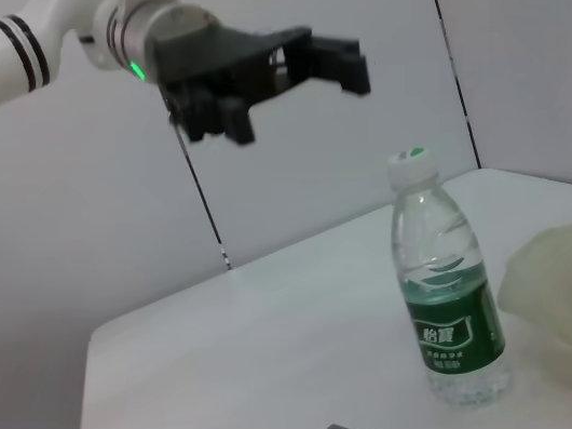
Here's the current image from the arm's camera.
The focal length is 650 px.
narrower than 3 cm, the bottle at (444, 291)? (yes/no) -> No
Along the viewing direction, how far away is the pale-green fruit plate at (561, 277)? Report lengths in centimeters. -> Around 52.2 cm.
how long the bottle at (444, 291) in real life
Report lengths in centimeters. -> Approximately 18.1 cm.
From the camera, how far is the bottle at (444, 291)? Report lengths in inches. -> 16.8 in or so.
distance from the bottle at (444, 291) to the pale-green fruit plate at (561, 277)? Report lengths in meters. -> Approximately 0.144 m.
